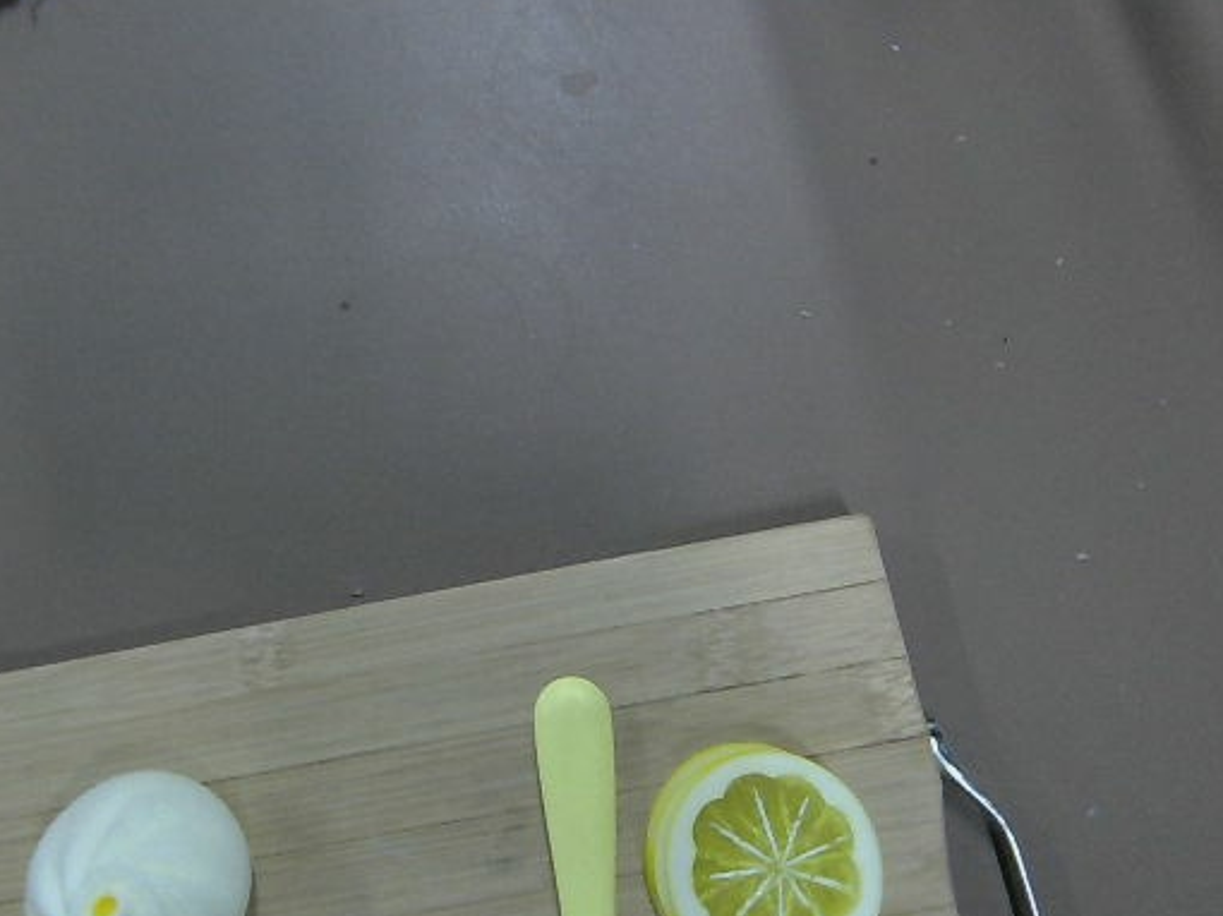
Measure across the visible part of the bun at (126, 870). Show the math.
True size ≈ 5.7 cm
Opposite edges: (27, 870), (250, 870)
Size in the image = 250 − 27 = 223 px
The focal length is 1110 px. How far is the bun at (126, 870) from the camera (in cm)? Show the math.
Depth = focal length × true size ÷ size in the image = 1110 × 5.7 ÷ 223 = 28.4 cm
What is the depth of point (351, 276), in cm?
37.3
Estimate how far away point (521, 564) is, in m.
0.348
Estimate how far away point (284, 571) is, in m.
0.351
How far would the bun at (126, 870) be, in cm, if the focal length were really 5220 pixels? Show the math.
Depth = focal length × true size ÷ size in the image = 5220 × 5.7 ÷ 223 = 133.4 cm
